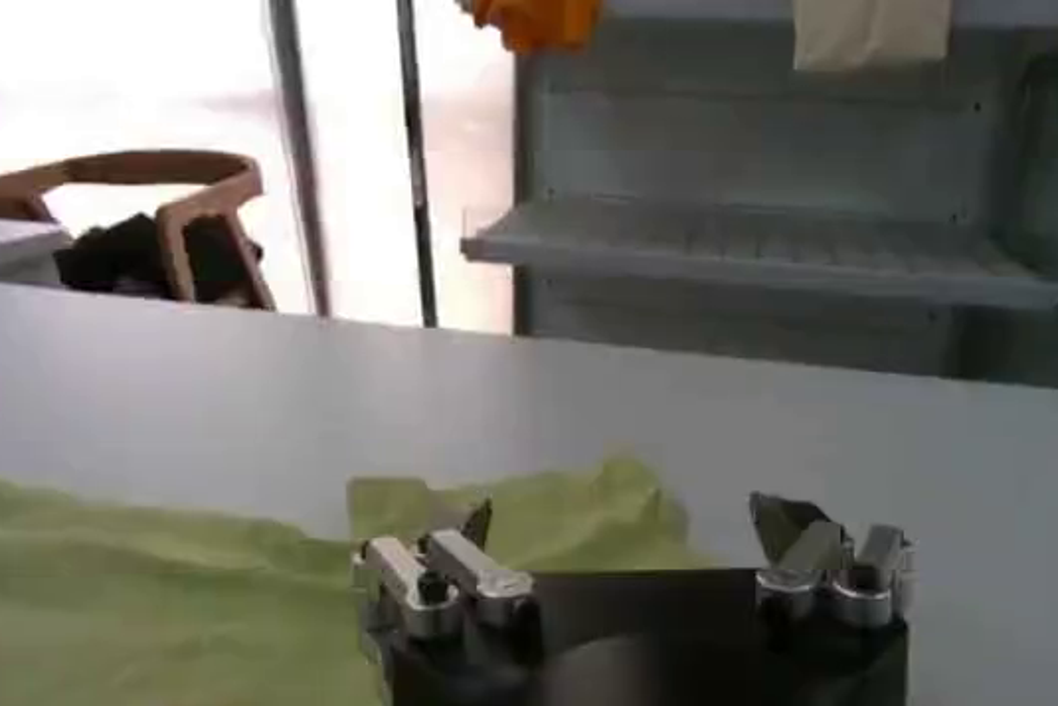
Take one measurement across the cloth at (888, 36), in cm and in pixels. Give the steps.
Physical span ≈ 19.1 cm
Endpoints: (795, 36), (948, 36)
Apparent span = 948 − 795 = 153 px
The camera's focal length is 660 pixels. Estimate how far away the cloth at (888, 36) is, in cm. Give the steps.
Depth = focal length × physical span / apparent span = 660 × 19.1 / 153 = 82.4 cm
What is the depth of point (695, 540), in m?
0.30
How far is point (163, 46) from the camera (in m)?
1.72
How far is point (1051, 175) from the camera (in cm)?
101.9
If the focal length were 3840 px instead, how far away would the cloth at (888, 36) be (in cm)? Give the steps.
Depth = focal length × physical span / apparent span = 3840 × 19.1 / 153 = 479.4 cm
